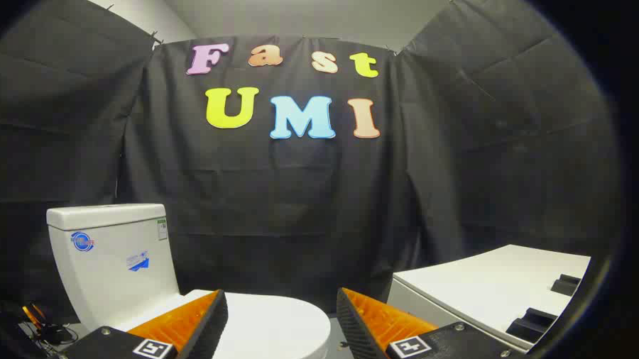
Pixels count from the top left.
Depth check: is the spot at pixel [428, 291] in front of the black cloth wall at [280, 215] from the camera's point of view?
yes
